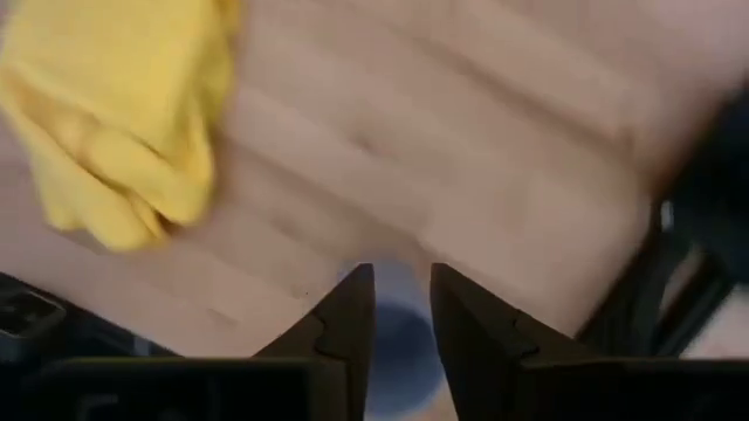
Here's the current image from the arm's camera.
Should the end effector go left or right so it's aligned with the yellow cloth at pixel [115, 64]?
Answer:
Left.
I need the approach-axis distance from the fingertips to the yellow cloth at pixel [115, 64]. In mm, please.
Answer:
Approximately 176 millimetres.
As the gripper's camera sees it, which way, up or down, to aim at the yellow cloth at pixel [115, 64]?
Answer:
Up.
